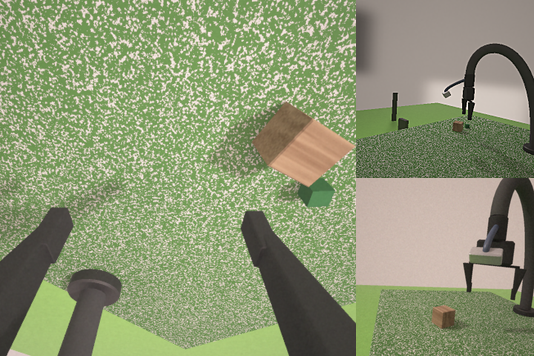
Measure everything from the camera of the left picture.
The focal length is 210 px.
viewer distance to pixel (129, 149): 226 millimeters
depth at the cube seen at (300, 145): 173 millimeters
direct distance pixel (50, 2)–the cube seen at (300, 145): 222 millimeters
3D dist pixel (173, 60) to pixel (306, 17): 105 millimeters
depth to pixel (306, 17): 162 millimeters
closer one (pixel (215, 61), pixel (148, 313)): pixel (215, 61)
